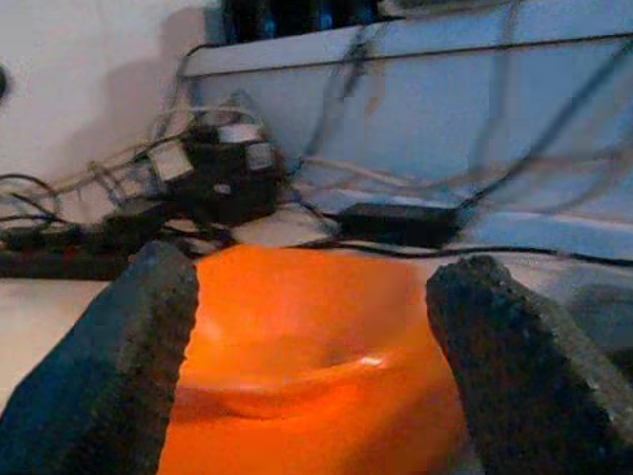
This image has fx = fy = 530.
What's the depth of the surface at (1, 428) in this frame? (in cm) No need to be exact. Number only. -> 6
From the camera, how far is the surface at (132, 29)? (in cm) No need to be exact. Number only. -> 78
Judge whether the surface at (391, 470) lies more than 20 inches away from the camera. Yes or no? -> no
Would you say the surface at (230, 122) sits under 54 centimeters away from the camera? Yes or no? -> no
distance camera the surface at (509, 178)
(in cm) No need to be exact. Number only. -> 53
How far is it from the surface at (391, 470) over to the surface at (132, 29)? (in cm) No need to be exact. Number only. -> 75
